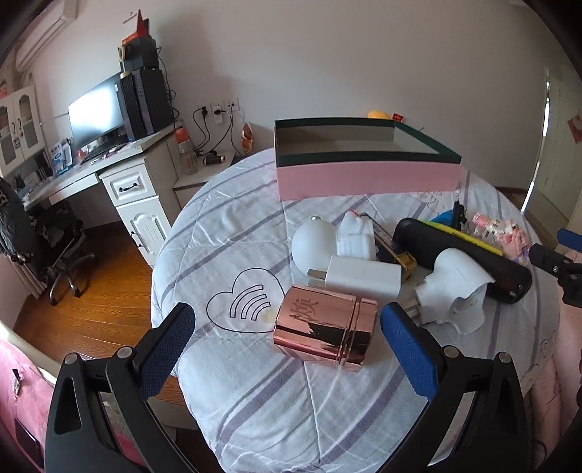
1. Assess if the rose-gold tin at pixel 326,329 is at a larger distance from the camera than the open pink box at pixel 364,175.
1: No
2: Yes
1
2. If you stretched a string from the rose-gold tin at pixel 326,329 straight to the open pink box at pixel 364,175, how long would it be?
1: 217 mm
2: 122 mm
1
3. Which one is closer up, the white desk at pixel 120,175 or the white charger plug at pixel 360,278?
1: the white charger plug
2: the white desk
1
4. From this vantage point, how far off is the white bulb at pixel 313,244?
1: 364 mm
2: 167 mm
2
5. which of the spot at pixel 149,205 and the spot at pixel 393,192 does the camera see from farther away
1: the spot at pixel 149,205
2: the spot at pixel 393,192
1
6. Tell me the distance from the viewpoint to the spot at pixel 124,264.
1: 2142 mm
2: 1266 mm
2
